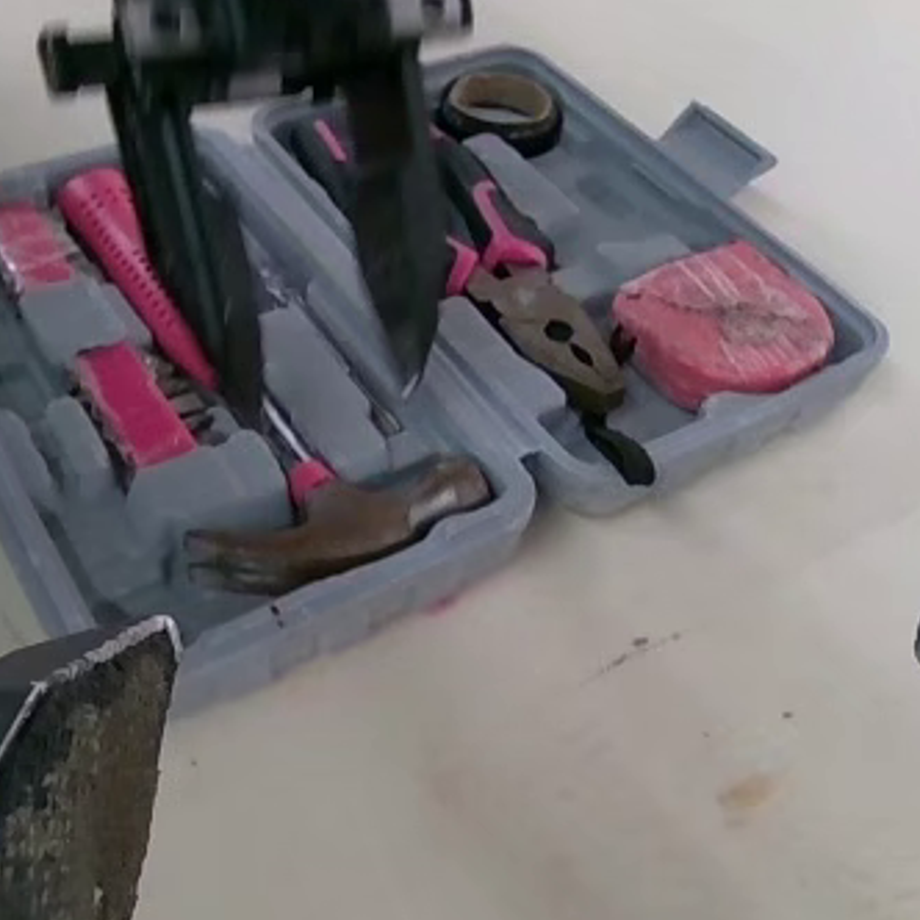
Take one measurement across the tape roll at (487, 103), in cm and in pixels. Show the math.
Physical size ≈ 4.5 cm
Edge pixels: (443, 91), (564, 124)
Size in pixels = √((564 - 443)² + (124 - 91)²) = 125 px
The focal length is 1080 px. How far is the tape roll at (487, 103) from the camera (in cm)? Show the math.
Distance from the camera = focal length × physical size / size in pixels = 1080 × 4.5 / 125 = 38.9 cm
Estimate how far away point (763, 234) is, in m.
0.345
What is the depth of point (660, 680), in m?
0.258
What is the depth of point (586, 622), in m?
0.267
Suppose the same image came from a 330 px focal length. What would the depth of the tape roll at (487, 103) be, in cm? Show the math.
Distance from the camera = focal length × physical size / size in pixels = 330 × 4.5 / 125 = 11.9 cm
